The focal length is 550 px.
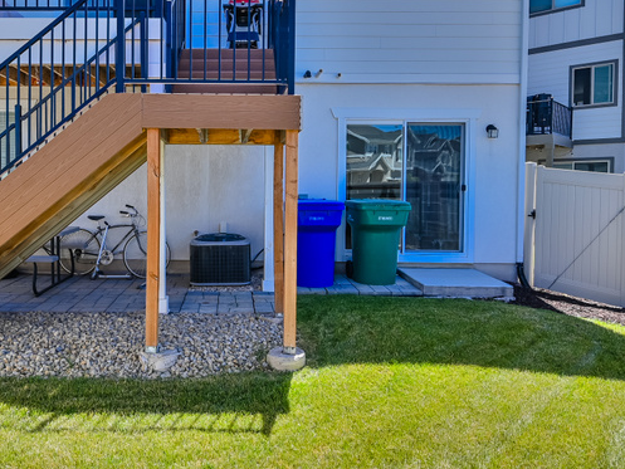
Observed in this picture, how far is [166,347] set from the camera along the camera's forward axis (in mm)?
4469

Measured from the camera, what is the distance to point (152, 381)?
4007mm

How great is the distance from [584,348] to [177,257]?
201 inches

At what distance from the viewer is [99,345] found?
4.52 meters

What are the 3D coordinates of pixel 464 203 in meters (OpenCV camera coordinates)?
(2.15, -0.48, 8.51)

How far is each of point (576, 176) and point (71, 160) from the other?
6429 mm

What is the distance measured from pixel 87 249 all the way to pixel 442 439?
591 centimetres

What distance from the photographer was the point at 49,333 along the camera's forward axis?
471 centimetres

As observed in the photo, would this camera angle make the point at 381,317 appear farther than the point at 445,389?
Yes

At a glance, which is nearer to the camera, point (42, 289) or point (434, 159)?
point (42, 289)

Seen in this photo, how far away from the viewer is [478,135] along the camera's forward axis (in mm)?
8364

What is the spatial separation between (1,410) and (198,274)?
363cm

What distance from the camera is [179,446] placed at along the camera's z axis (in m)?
3.10

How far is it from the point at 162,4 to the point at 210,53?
6.12 ft

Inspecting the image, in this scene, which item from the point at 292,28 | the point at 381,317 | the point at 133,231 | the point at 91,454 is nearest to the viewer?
the point at 91,454

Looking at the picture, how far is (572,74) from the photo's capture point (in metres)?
15.3

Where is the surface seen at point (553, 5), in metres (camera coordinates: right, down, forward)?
(6.13, -5.99, 15.16)

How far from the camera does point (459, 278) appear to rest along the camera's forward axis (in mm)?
7730

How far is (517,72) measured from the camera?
27.5 ft

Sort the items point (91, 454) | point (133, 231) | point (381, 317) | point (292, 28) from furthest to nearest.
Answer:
point (133, 231), point (381, 317), point (292, 28), point (91, 454)

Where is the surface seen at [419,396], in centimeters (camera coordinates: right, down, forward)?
(69, 110, 399)

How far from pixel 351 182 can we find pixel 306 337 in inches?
144
